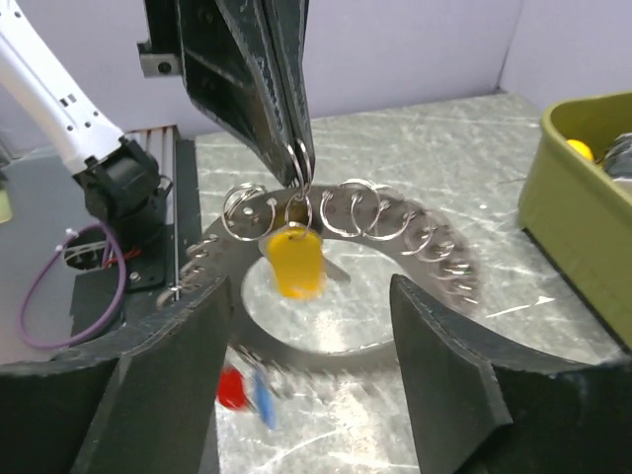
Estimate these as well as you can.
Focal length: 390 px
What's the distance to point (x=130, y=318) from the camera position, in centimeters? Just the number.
47.0
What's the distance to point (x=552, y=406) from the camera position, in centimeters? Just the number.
4.8
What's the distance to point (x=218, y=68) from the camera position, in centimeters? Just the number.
17.0
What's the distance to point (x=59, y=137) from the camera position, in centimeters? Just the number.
41.8
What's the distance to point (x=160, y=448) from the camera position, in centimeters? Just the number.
8.6
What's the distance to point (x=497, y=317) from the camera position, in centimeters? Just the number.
47.5
